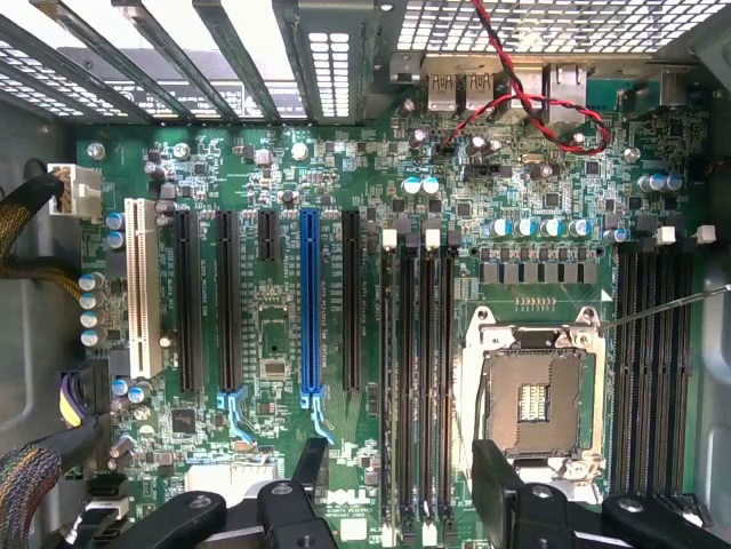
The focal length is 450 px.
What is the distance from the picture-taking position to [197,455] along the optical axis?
0.23 metres

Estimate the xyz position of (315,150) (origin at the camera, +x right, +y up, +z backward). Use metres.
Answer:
(-0.025, 0.065, -0.226)

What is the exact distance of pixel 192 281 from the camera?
0.22 meters

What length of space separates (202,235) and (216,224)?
0.01 meters

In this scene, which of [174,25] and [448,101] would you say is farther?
[448,101]

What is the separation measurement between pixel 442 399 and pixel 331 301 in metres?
0.08

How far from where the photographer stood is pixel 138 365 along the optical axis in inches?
8.44

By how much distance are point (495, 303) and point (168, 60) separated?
0.591ft

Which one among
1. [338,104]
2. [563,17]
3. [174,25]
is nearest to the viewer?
[174,25]

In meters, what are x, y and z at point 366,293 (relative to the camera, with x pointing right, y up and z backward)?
(0.001, -0.007, -0.231)

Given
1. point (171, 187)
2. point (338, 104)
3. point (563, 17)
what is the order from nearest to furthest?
point (563, 17) → point (338, 104) → point (171, 187)

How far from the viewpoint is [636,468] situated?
240 millimetres

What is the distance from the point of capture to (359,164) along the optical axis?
0.745ft

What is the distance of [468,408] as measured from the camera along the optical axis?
0.774 feet

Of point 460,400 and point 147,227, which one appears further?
point 460,400

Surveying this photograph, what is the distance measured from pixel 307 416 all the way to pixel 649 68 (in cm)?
23.4

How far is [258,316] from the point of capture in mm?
230

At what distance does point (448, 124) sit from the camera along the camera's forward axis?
8.94 inches

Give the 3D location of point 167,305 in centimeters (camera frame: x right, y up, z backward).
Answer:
(-10.0, -1.3, -22.7)

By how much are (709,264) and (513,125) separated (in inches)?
4.96

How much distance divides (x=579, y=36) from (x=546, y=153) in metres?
0.06

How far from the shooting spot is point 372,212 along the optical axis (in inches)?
8.99
